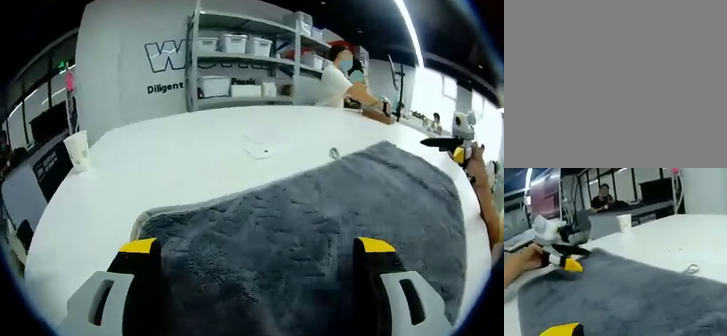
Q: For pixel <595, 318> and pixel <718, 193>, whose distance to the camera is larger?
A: Probably pixel <718, 193>.
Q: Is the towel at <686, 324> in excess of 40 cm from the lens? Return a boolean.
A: False
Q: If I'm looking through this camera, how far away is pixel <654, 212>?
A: Around 268.2 cm.
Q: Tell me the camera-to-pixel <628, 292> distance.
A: It's 33.2 cm away.
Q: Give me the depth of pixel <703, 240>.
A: 51.7 cm from the camera.
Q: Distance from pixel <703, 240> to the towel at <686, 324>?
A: It's about 38.7 cm.
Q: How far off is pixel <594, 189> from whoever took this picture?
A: Pixel <594, 189> sits about 603.6 cm away.
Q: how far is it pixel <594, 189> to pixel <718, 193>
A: They're about 467.4 cm apart.
